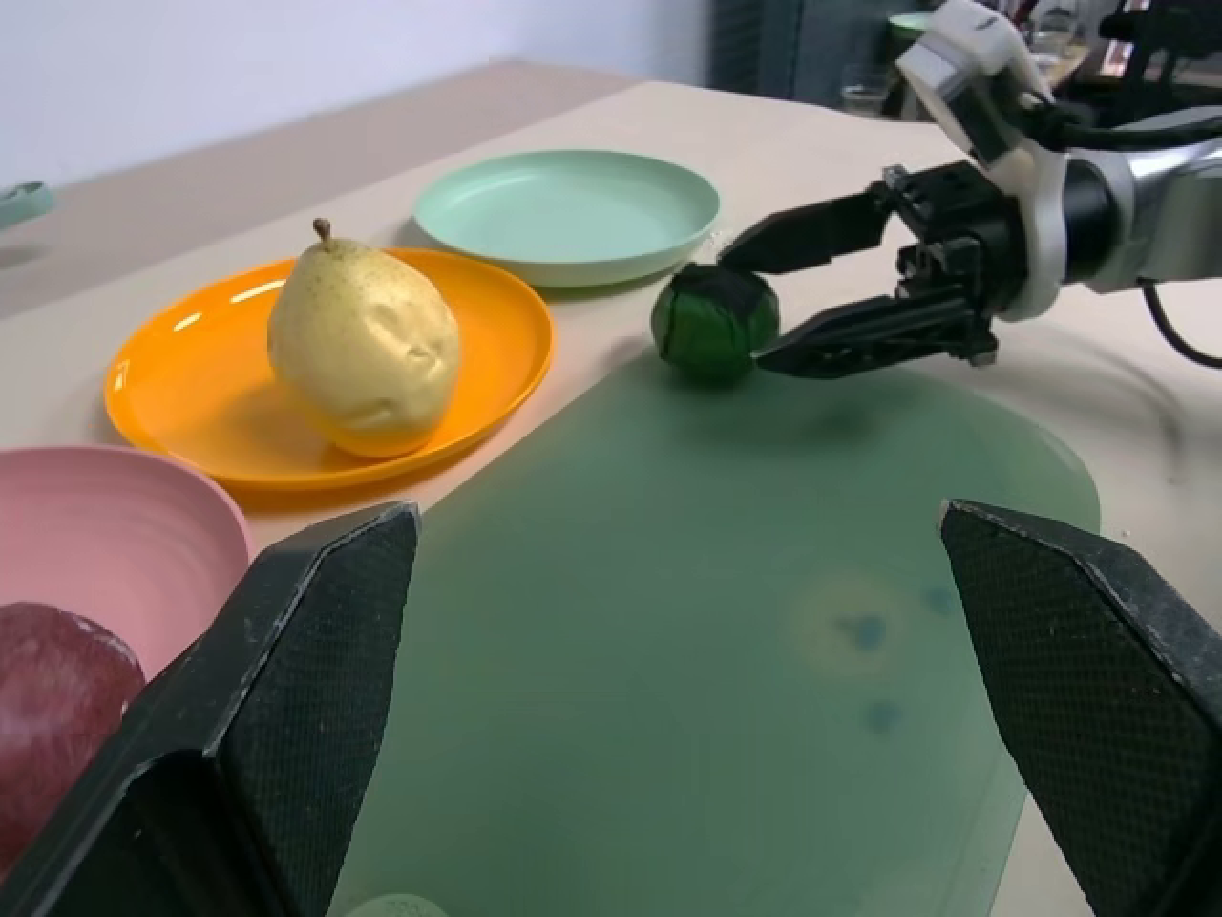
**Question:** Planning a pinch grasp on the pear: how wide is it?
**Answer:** about 70 mm

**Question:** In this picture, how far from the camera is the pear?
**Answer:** about 269 mm

